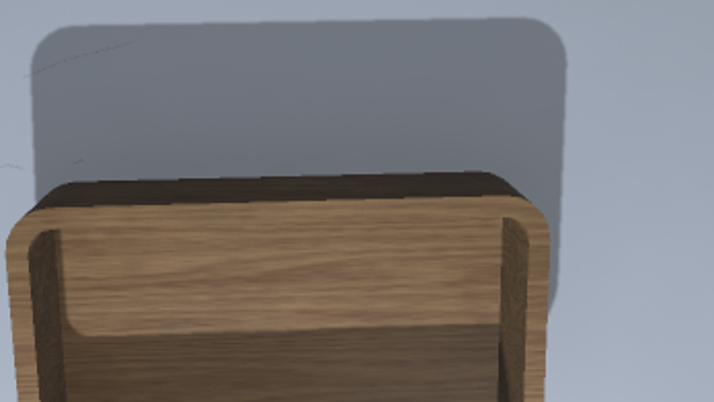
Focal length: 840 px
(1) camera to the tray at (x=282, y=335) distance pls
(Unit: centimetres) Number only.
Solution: 28.6
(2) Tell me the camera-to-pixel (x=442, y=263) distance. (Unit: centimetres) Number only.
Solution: 28.4
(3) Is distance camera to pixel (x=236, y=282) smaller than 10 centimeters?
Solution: No.
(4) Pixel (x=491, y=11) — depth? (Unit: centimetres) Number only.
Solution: 26.8
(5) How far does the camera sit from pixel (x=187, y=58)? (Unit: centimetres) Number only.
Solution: 26.2
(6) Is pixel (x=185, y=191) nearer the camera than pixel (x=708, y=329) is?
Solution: Yes.
